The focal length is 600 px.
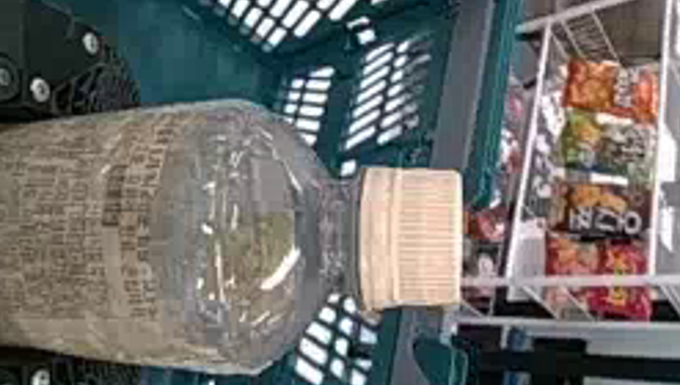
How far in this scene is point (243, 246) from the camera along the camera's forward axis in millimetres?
140

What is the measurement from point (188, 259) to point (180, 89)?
394 millimetres

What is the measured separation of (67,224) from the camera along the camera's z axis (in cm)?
13.9

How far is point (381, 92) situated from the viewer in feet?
1.489

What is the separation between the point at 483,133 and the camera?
371 mm

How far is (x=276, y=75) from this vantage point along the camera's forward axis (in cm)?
56.7

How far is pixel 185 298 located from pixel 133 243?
17 mm

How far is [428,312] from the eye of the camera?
1.108 ft

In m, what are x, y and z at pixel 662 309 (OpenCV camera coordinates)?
(0.791, 0.287, 1.422)

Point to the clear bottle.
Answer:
(218,235)

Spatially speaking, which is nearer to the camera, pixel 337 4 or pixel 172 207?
pixel 172 207

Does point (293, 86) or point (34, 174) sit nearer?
point (34, 174)

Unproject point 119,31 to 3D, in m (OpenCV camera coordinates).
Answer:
(-0.169, -0.123, 0.472)

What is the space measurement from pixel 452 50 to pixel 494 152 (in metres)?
0.086

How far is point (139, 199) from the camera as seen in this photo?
135 millimetres

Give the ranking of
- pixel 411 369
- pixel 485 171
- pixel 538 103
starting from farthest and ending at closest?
pixel 538 103
pixel 485 171
pixel 411 369

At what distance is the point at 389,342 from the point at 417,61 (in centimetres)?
20.6

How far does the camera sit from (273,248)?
0.474 ft
